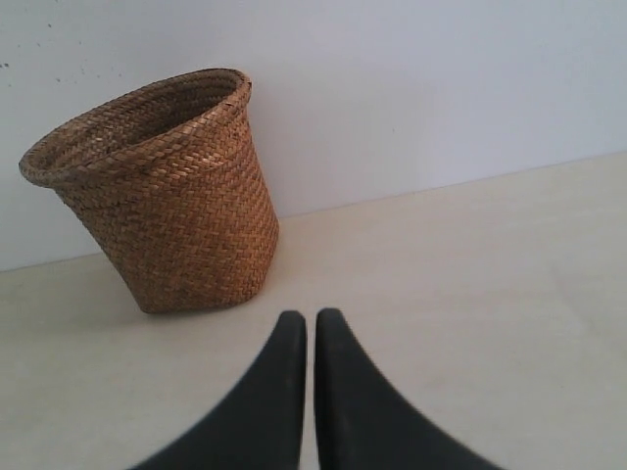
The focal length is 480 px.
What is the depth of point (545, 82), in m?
0.63
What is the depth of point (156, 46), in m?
0.65
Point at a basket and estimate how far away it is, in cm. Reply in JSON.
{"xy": [155, 168], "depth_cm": 47.2}
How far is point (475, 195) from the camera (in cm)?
67.7
